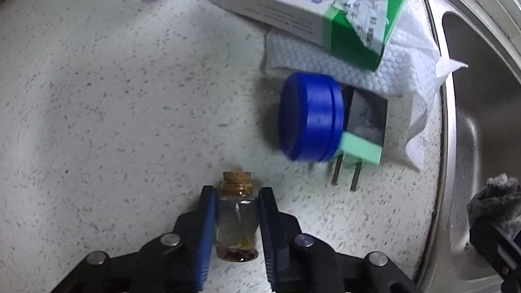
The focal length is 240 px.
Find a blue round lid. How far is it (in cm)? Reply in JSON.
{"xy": [310, 109], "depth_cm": 10.6}
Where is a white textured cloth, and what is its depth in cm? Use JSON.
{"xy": [412, 69], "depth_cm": 11.6}
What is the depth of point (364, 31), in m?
0.100
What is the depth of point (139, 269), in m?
0.061
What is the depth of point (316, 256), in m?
0.067
